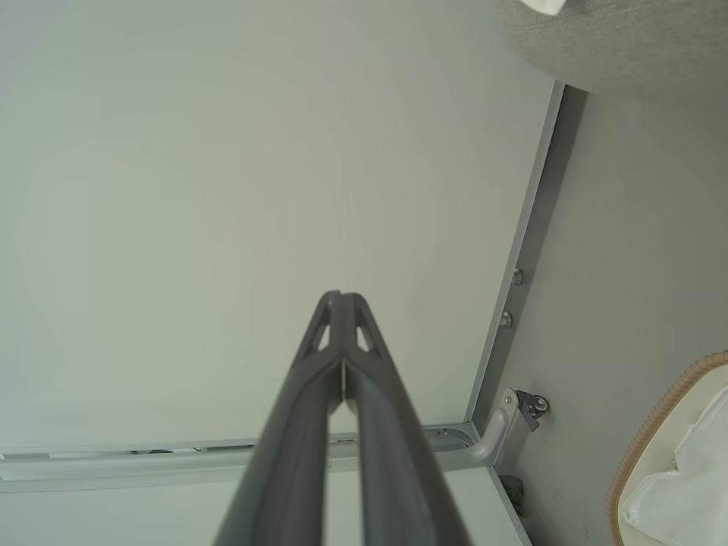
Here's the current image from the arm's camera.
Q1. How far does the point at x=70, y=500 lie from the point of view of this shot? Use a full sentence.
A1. The point at x=70, y=500 lies at roughly 0.682 m from the camera.

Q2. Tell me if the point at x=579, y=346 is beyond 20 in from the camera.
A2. yes

